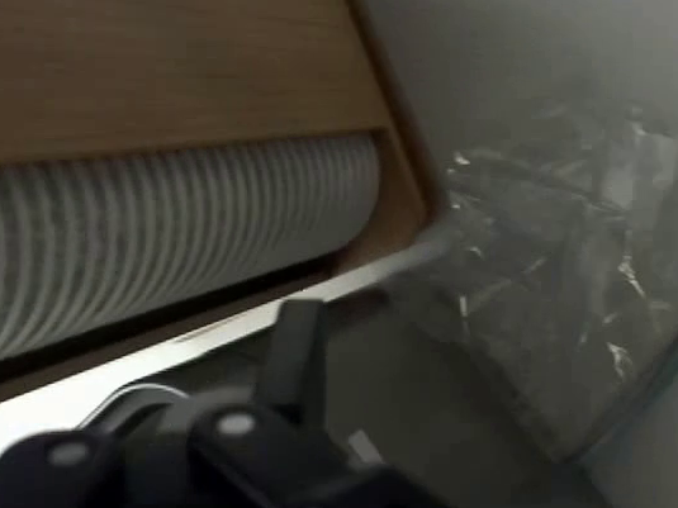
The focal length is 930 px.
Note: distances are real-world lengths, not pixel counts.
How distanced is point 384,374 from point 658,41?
207 mm

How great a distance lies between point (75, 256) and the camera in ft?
0.990

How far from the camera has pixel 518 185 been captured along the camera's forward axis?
18.59 inches

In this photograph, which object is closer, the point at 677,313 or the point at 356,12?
the point at 677,313

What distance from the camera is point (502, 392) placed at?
1.600 feet

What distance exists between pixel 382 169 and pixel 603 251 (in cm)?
11.9

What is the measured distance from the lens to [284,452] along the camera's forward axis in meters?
0.110

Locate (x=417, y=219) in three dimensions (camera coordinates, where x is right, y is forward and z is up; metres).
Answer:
(0.041, 0.483, 0.018)

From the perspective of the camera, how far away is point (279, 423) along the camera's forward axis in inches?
4.62

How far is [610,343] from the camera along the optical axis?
45.6cm

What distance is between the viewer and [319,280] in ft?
1.588

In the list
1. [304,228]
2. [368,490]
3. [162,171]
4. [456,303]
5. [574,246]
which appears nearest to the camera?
[368,490]

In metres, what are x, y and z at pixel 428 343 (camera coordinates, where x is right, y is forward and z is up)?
(0.048, 0.495, -0.048)

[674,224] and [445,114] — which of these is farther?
[445,114]

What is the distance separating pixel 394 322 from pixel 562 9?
7.19 inches

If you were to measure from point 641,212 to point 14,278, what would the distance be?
292 millimetres

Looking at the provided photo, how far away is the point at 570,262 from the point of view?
0.463m
